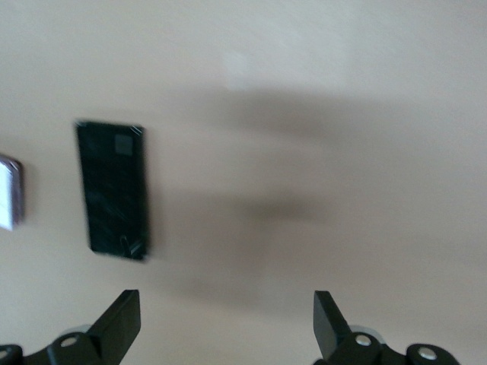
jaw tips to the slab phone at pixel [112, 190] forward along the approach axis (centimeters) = 16
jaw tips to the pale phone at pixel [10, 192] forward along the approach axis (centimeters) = 18
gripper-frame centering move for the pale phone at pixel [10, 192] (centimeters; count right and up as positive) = [-26, 4]
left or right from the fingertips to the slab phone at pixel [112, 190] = left
